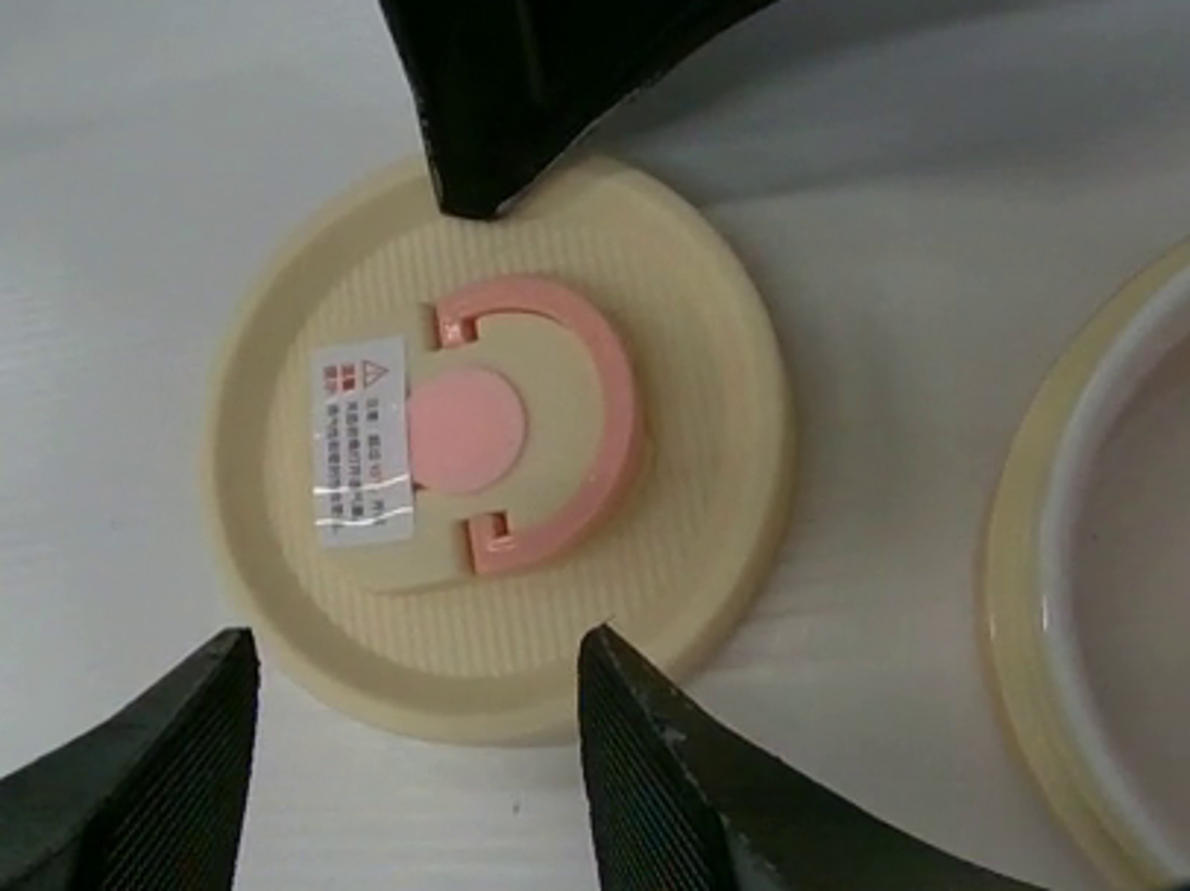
Operator: What displacement of the round lunch box bowl located at x=444, y=634, in camera-frame left/right, up/down and forward/back, would make it coincide with the pink handle located at x=502, y=552?
Robot: Right: 10 mm, up: 15 mm, back: 5 mm
Operator: Does the round lunch box bowl located at x=444, y=634 have a width above 160 mm?
Options: No | Yes
Robot: No
